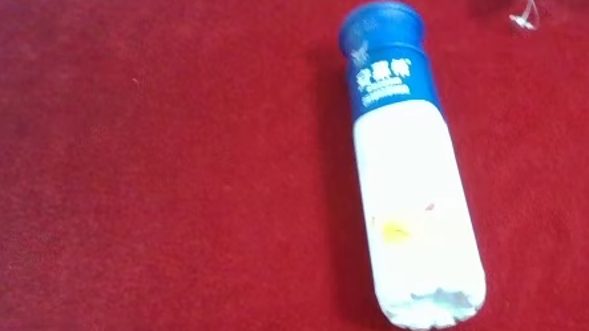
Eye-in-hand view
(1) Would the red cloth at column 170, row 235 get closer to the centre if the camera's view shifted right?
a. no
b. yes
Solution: a
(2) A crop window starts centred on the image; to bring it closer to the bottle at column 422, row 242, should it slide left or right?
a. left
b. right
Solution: b
